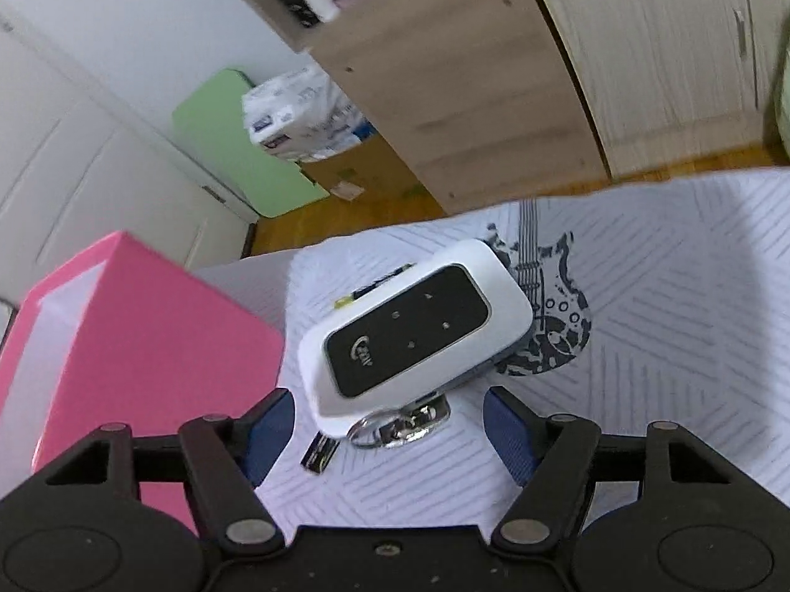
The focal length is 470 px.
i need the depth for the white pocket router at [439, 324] Estimated at 7.1 in.
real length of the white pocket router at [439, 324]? Around 3.8 in long.
